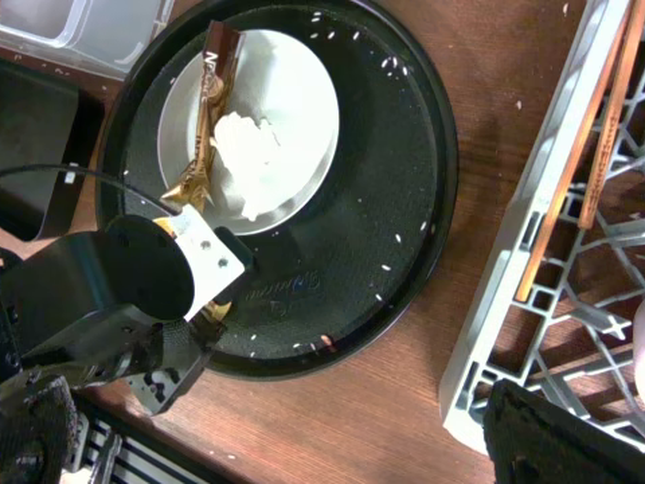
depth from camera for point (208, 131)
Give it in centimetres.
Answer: About 39 cm from the camera.
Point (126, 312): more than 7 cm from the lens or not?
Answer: Yes
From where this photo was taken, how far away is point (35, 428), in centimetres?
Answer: Approximately 8 cm.
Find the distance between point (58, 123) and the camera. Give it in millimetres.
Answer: About 494 mm.
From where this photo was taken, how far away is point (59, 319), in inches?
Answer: Looks like 6 in.
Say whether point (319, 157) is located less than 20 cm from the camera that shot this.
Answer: No
